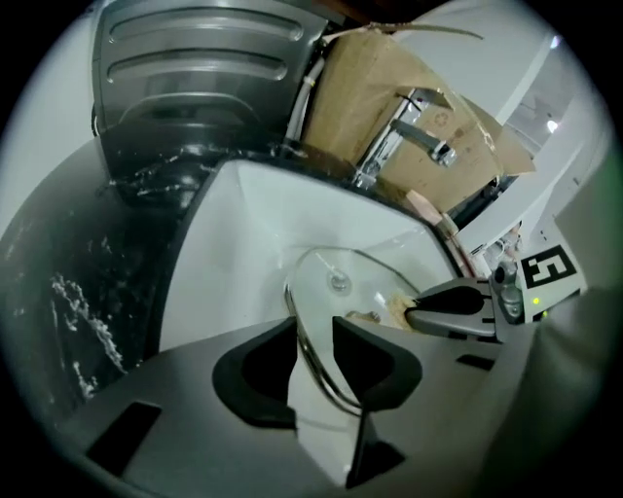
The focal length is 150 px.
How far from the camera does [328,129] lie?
26.2 centimetres

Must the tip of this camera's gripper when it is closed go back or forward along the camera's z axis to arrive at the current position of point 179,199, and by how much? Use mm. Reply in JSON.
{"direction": "back", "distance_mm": 33}

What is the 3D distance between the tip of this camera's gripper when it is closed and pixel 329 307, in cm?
14.0

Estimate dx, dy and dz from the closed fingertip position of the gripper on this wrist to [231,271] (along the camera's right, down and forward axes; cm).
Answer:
(-9.3, -2.7, 3.3)

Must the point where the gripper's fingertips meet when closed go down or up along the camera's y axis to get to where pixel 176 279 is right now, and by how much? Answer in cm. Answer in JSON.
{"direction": "up", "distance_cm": 3.3}

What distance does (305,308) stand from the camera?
0.208 meters

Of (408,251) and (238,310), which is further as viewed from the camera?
(408,251)

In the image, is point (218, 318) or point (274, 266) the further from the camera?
point (274, 266)

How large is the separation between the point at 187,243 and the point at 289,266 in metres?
0.167

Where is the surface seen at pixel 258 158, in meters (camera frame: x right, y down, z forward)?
(-0.065, -0.109, 0.157)

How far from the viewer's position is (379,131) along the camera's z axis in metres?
0.202

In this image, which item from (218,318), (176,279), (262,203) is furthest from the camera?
(262,203)

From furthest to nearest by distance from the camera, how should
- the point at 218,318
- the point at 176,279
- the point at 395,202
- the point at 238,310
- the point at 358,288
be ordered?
the point at 358,288 → the point at 395,202 → the point at 238,310 → the point at 218,318 → the point at 176,279

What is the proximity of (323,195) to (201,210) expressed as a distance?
17.1 cm

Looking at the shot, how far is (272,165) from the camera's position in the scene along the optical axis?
0.171 metres

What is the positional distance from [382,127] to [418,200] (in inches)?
7.78

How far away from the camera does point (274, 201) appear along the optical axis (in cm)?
21.4

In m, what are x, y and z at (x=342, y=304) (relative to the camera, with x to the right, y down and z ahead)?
(0.056, 0.107, 0.258)

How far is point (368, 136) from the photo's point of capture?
0.233m

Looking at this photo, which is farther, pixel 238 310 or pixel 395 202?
pixel 395 202

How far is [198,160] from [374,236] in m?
0.328

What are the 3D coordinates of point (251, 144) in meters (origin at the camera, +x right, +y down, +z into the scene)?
(-0.080, -0.136, 0.163)

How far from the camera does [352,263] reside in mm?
327

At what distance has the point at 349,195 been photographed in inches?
9.08

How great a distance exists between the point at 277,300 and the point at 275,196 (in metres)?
0.148

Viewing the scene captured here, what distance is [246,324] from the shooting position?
136mm

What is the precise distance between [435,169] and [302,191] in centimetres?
35.1
